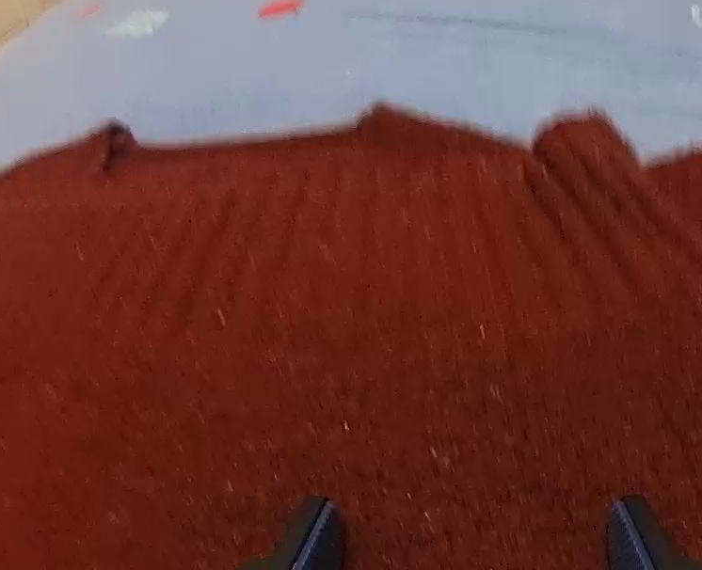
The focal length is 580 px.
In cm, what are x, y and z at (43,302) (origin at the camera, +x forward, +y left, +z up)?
(20.8, 12.3, -0.3)

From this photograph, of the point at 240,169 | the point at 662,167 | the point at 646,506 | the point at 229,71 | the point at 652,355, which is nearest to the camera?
the point at 646,506

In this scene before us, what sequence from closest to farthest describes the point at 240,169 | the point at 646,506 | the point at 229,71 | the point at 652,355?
the point at 646,506 < the point at 652,355 < the point at 240,169 < the point at 229,71

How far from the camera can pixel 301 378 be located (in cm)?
15.5

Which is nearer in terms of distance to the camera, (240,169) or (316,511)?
(316,511)

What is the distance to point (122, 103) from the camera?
15.46 inches

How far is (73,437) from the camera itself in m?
0.160

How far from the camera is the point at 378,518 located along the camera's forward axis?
0.124 meters

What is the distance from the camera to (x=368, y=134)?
0.849 ft

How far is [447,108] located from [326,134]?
7.2cm

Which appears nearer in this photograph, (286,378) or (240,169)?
(286,378)

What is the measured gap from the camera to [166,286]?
7.68 inches

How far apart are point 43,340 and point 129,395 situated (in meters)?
0.057

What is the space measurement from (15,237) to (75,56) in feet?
1.228

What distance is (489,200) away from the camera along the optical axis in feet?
0.650

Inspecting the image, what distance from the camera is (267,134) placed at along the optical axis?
0.962 feet

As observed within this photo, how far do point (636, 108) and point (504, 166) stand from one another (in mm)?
127

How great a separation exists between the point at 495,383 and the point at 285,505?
0.197 feet

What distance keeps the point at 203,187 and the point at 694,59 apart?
1.033 feet

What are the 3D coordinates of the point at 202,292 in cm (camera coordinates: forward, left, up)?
(18.8, 4.9, -0.2)

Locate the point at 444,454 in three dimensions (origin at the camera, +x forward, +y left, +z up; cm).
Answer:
(13.1, -2.1, -4.0)

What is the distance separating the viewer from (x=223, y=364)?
16.4cm

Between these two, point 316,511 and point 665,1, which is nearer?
point 316,511
